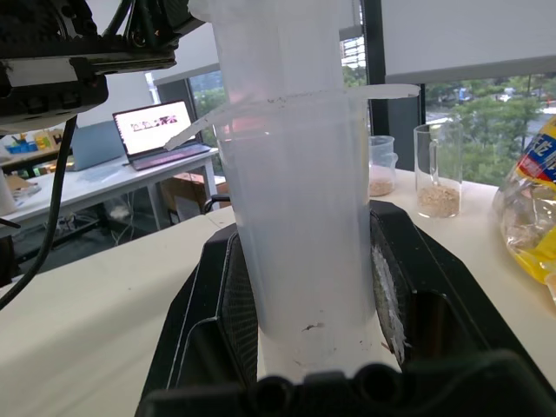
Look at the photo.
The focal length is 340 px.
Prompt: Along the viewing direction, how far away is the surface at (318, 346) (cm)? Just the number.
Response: 8.8

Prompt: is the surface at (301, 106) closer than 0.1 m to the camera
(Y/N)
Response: Y

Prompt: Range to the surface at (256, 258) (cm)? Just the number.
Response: 8.2

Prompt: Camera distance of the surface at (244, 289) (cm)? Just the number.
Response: 8.2

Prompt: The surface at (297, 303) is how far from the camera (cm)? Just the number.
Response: 8.3

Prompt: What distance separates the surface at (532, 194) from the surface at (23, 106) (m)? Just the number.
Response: 0.354

